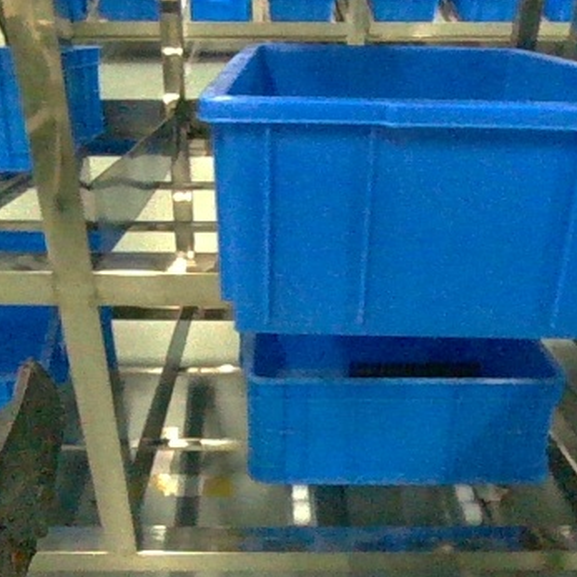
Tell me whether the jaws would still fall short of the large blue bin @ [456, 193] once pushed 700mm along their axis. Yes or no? No.
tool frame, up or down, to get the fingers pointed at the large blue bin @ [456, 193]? Down.
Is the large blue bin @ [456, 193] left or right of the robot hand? Right.
